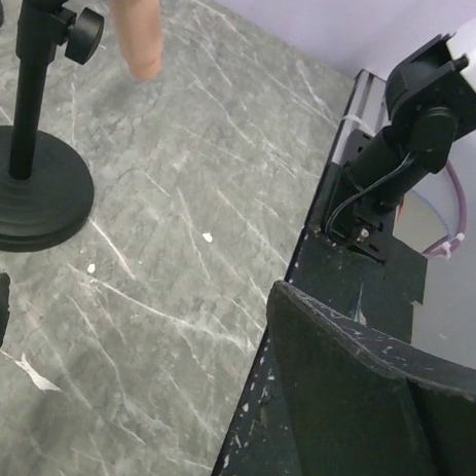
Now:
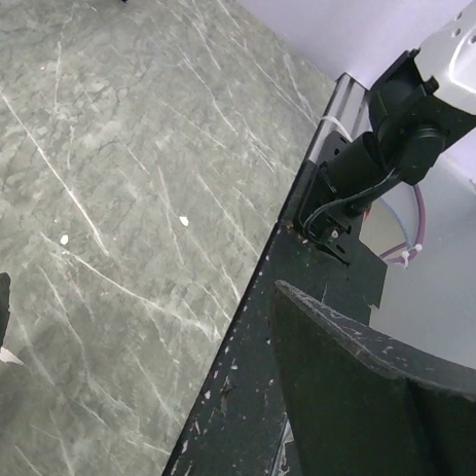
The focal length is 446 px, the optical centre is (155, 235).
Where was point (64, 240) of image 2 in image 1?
[91, 268]
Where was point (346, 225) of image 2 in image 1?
[377, 223]
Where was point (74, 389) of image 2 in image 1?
[111, 411]
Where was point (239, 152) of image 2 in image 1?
[258, 163]
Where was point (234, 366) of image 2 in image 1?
[271, 376]
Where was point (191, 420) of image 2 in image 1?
[231, 434]
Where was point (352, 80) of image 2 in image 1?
[371, 76]
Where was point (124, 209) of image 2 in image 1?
[147, 232]
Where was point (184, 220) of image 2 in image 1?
[208, 237]
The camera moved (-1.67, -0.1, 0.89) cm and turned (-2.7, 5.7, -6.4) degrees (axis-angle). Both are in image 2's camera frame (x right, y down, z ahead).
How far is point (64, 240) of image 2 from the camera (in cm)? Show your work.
Same point in image 1: (91, 268)
Lens distortion: small
Without the rotation = (91, 268) rotated by (2.7, -5.7, 6.4) degrees = (43, 237)
Shift in x = 43 - 64 = -21 px
Pixels from centre = 43 - 155 = -112 px
Depth = (focal length * move right - pixels from centre * move ahead) / shift = (446 * (-1.67) - (-112) * 0.89) / (-21) = (-744.82 - (-99.68)) / (-21) = -645.14 / (-21) = 30.7 cm
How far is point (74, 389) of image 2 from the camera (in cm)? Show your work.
Same point in image 1: (111, 411)
Lens distortion: small
Without the rotation = (111, 411) rotated by (2.7, -5.7, 6.4) degrees = (49, 381)
Shift in x = 49 - 74 = -25 px
Pixels from centre = 49 - 155 = -106 px
Depth = (focal length * move right - pixels from centre * move ahead) / shift = (446 * (-1.67) - (-106) * 0.89) / (-25) = (-744.82 - (-94.34)) / (-25) = -650.48 / (-25) = 26.0 cm
